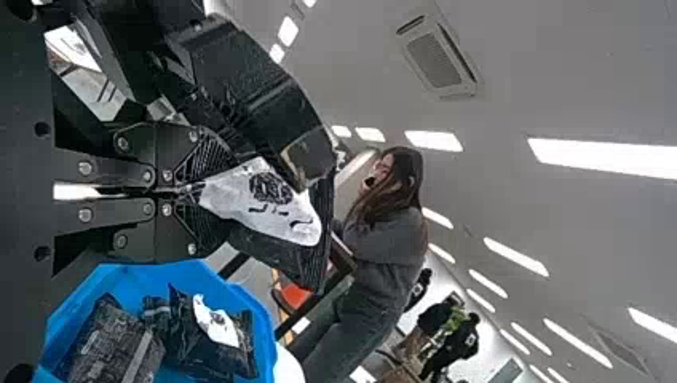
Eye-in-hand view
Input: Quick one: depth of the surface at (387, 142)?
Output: 5.85 metres
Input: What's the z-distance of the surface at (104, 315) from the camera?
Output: 0.35 metres
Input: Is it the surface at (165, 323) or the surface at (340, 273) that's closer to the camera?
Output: the surface at (165, 323)
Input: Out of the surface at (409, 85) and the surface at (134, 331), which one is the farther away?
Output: the surface at (409, 85)
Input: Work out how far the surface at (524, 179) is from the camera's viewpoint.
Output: 3.56 metres
